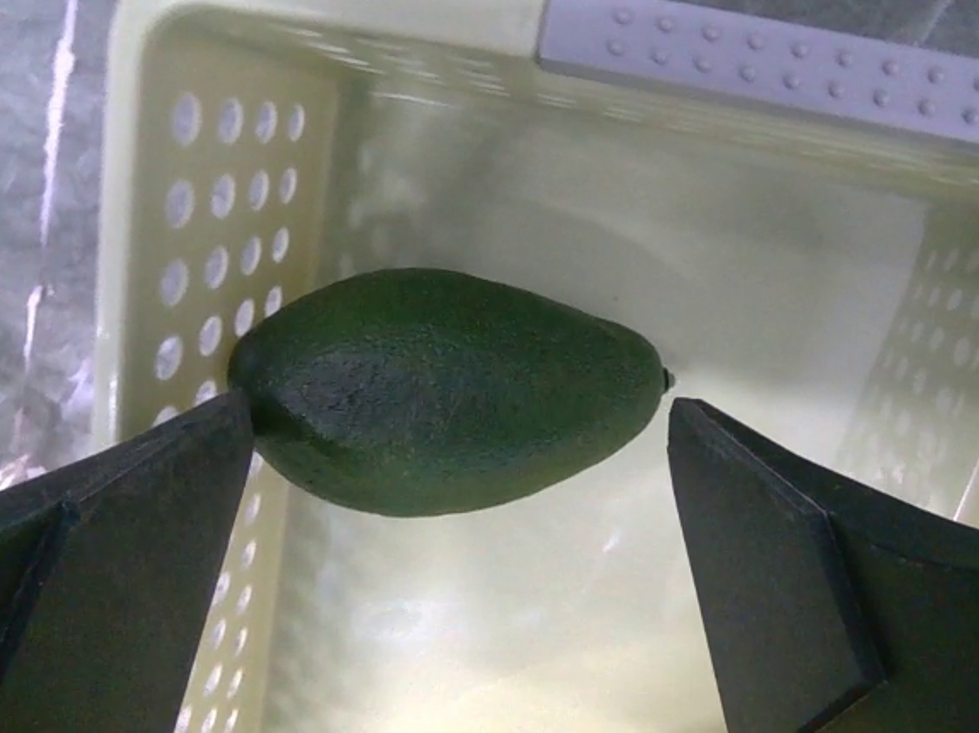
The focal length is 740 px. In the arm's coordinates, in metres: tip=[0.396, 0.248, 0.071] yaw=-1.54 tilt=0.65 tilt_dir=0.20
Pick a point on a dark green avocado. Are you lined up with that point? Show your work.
Dark green avocado: pixel (442, 358)
Spot straight below the gripper: (463, 408)
Offset right in the picture ≈ -0.005 m
Offset up in the picture ≈ 0.009 m
Picture right, in the arm's axes = (cos(yaw), sin(yaw)) = (cos(-1.54), sin(-1.54)) = (0.031, -1.000)
Picture up, in the arm's axes = (-sin(yaw), cos(yaw)) = (1.000, 0.031)
Move = offset right · picture right + offset up · picture up = -0.005 · (0.031, -1.000) + 0.009 · (1.000, 0.031) = (0.009, 0.005) m
Target = tip + move = (0.396, 0.248) + (0.009, 0.005) = (0.405, 0.253) m
Length of the move = √(0.009² + 0.005²) = 0.010 m
Lined up (within 0.02 m)? 0.010 < 0.02, so yes
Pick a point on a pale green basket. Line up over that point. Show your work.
Pale green basket: pixel (316, 17)
Spot straight below the gripper: (463, 408)
Offset right in the picture ≈ -0.016 m
Offset up in the picture ≈ 0.072 m
Picture right, in the arm's axes = (cos(yaw), sin(yaw)) = (cos(-1.54), sin(-1.54)) = (0.031, -1.000)
Picture up, in the arm's axes = (-sin(yaw), cos(yaw)) = (1.000, 0.031)
Move = offset right · picture right + offset up · picture up = -0.016 · (0.031, -1.000) + 0.072 · (1.000, 0.031) = (0.072, 0.018) m
Target = tip + move = (0.396, 0.248) + (0.072, 0.018) = (0.468, 0.266) m
Length of the move = √(0.072² + 0.018²) = 0.074 m
Lined up before the move (within 0.02 m)? 0.074 ≥ 0.02, so no
